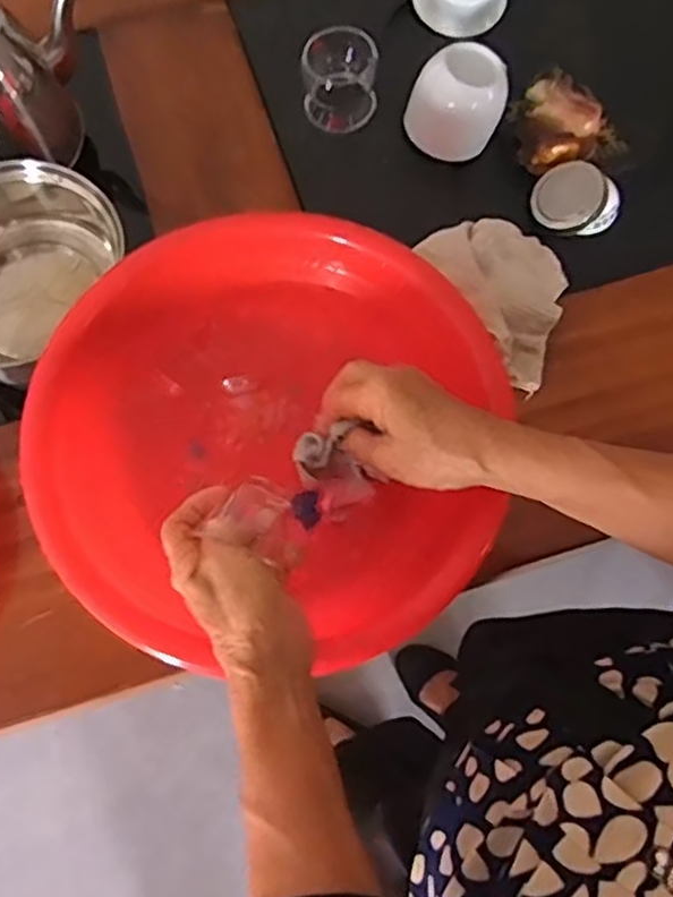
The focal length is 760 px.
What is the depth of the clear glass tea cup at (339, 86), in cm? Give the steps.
Opposite edges: (339, 25), (339, 135)
True size ≈ 9.3 cm
Apparent size = 135 - 25 = 110 px
Depth = focal length × true size / apparent size = 760 × 9.3 / 110 = 64.3 cm
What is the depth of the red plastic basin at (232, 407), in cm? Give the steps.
Opposite edges: (22, 417), (514, 417)
True size ≈ 33.4 cm
Apparent size = 514 - 22 = 492 px
Depth = focal length × true size / apparent size = 760 × 33.4 / 492 = 51.6 cm
